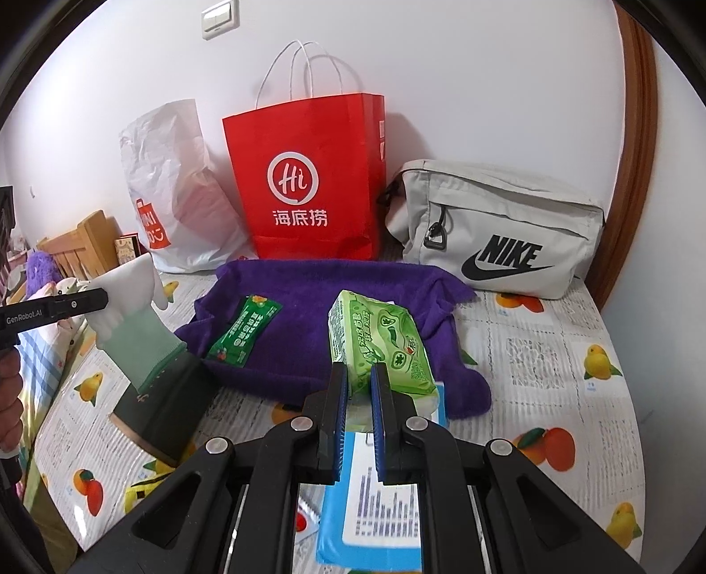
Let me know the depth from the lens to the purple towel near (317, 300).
392 millimeters.

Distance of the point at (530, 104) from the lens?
316 millimeters.

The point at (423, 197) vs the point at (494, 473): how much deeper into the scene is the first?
317 millimeters.

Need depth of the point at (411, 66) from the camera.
336 millimeters.

